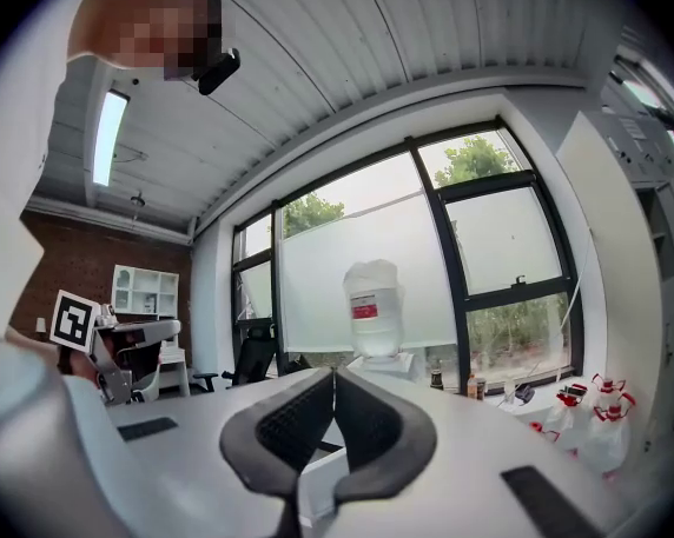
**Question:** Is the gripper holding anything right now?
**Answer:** No, the gripper's dark jaws are close together with nothing visible held between them.

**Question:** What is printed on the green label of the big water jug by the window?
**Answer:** The label on the big water jug is red and white, not green, and its print is too small to read clearly.

**Question:** Compared with the spot at (319, 191), is the bottle at pixel (372, 309) farther from the camera? True or false?
**Answer:** False

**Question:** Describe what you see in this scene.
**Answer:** The view looks past a gripper with dark jaws into a room with a large dark-framed window, a white corrugated ceiling and a brown wall on the left. A big water jug stands in front of the window, with clear containers with red tops to the right. On the left are a black-and-white square marker, a white shelf unit and a dark office chair, and part of a person in white is at the upper left.

